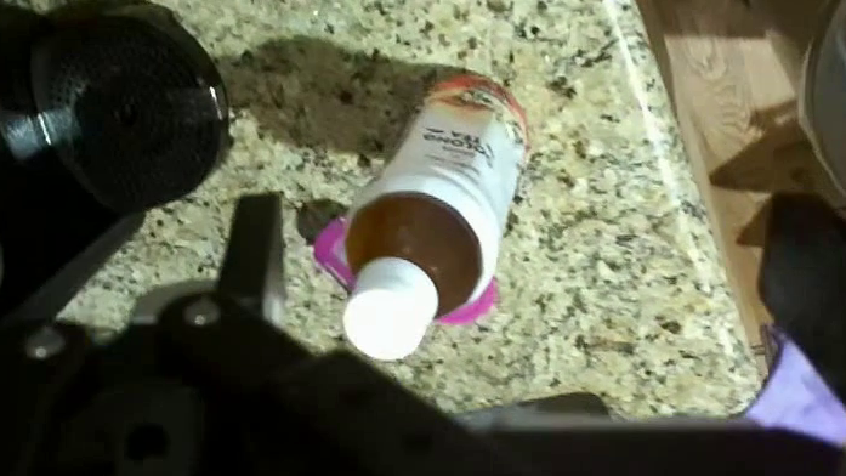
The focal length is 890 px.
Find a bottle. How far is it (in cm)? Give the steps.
Location: (430, 211)
Endpoints: (357, 198), (501, 237)
Apparent size = √((501 − 357)² + (237 − 198)²) = 149 px
Actual size ≈ 6.3 cm
Distance from the camera = focal length × actual size / apparent size = 890 × 6.3 / 149 = 37.6 cm
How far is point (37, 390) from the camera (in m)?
0.099
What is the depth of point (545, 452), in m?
0.091
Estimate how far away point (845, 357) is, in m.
0.134
